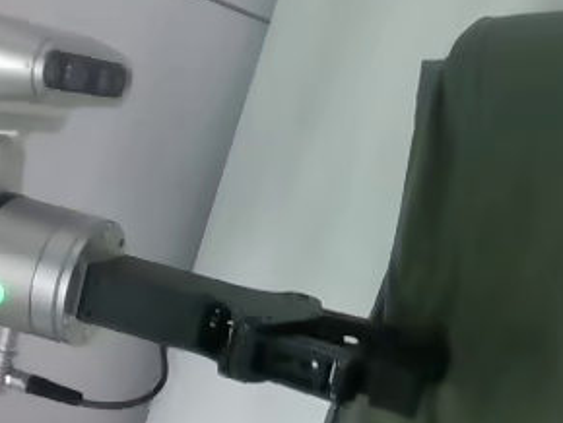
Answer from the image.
- the depth at the point at <534, 259>? Round it.
- That's 19 inches.
- Say the depth of the point at <286, 55>. Round it.
- Approximately 34 inches.
- What depth would a depth sensor at the camera report for the point at <96, 264>? Round it.
- 20 inches or so.
- Looking at this photo, what's the depth of the point at <445, 303>? Round it.
- Roughly 21 inches.
- quick check: the point at <179, 185> or the point at <525, 150> closer to cam?
- That's the point at <525, 150>.
- What's the spatial distance between the point at <445, 303> and the point at <193, 53>? Round it.
- Approximately 18 inches.
